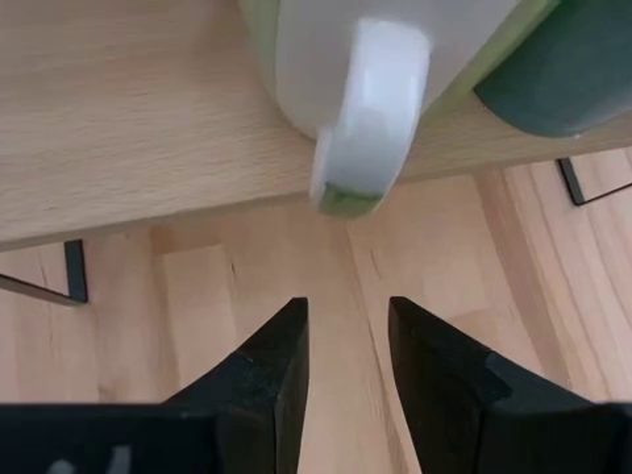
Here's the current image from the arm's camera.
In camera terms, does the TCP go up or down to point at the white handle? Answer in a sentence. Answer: I'd say up.
